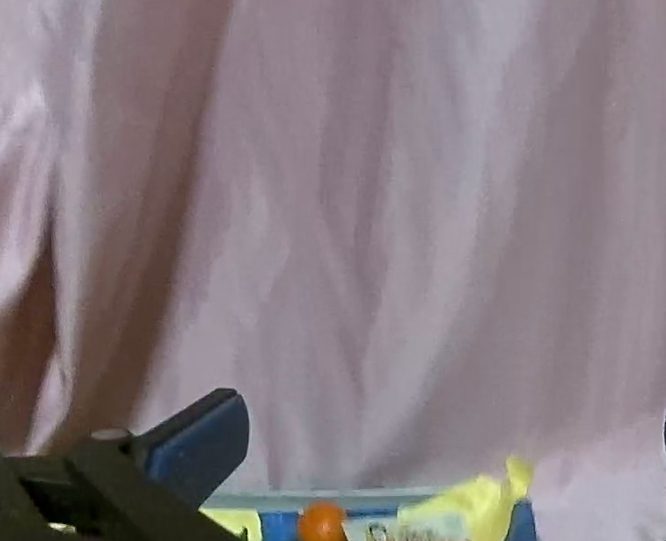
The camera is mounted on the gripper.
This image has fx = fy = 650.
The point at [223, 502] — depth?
43.9 centimeters

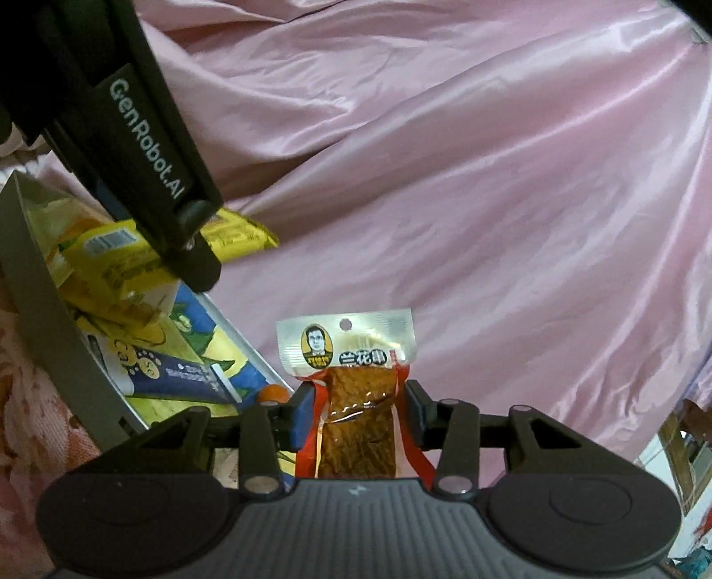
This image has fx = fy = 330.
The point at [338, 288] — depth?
42.2 centimeters

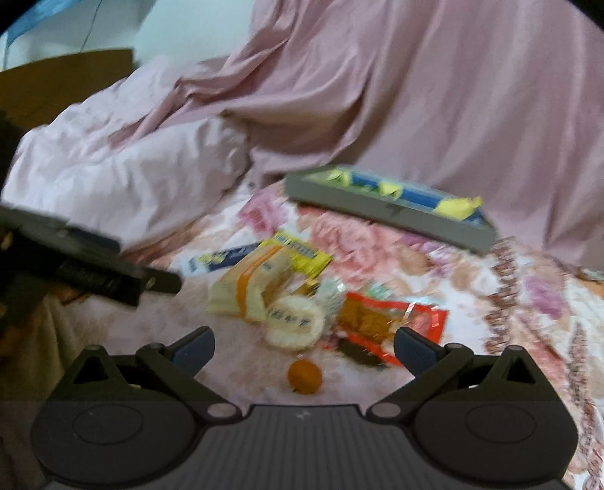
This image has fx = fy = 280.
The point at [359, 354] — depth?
29.8 centimeters

